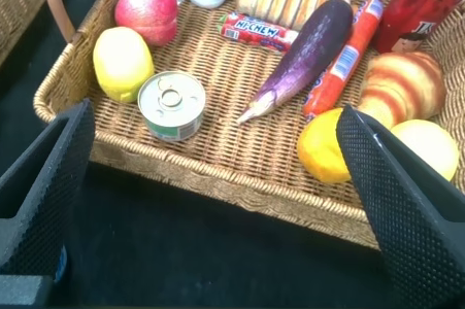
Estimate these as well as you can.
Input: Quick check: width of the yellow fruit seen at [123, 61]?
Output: about 0.059 meters
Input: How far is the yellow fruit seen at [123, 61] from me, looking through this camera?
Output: about 0.334 meters
